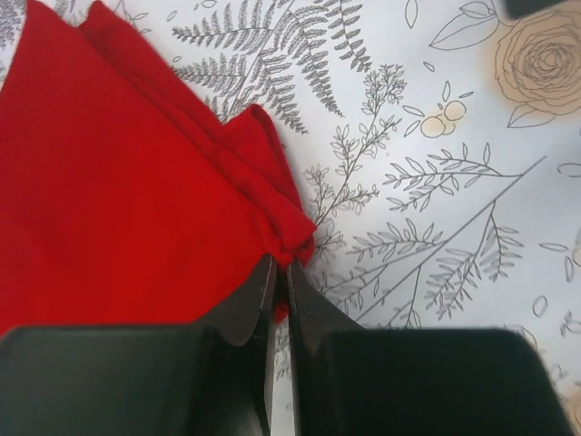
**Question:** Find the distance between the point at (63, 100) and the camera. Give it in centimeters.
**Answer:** Roughly 19 cm from the viewpoint.

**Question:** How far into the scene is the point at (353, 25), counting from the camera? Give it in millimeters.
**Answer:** The camera is 158 mm from the point at (353, 25).

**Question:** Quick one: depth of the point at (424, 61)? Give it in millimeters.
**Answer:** It's 149 mm away.

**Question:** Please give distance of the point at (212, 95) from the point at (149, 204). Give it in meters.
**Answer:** My estimate is 0.06 m.

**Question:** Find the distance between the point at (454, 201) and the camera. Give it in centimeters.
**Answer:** 15 cm.

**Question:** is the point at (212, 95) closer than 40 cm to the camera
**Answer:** yes

